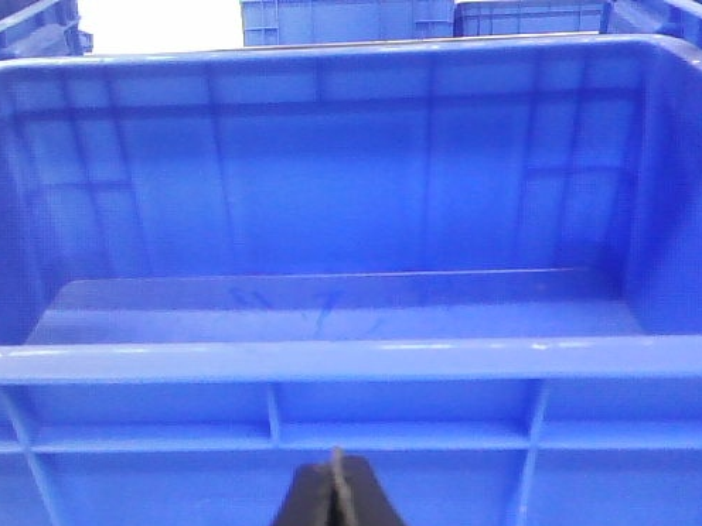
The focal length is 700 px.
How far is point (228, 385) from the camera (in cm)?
18.0
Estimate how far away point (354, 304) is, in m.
0.485
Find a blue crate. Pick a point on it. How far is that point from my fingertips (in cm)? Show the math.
Where the fingertips would meet: pixel (337, 514), depth ≈ 11.7 cm
Blue crate: pixel (297, 24), depth ≈ 141.6 cm
Ahead = object depth − fingertip depth = 141.6 − 11.7 = 129.9 cm
Right of the fingertips ≈ -4.7 cm
Down from the fingertips ≈ -63.5 cm
Distance = √(ahead² + right² + down²) = √(129.9² + (-4.7)² + (-63.5)²) = 144.7 cm
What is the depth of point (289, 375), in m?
0.171
